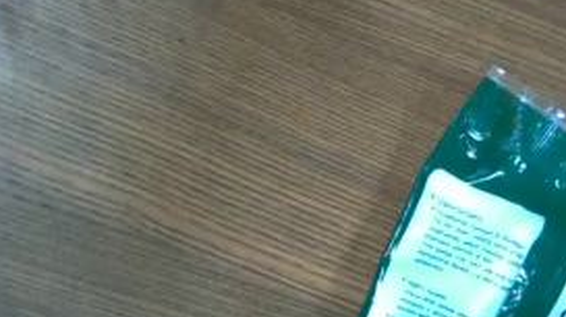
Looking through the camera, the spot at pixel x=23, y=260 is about 263 millimeters away.
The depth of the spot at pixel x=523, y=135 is 264 millimeters.
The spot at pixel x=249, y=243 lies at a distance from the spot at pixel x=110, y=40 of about 95 millimeters.
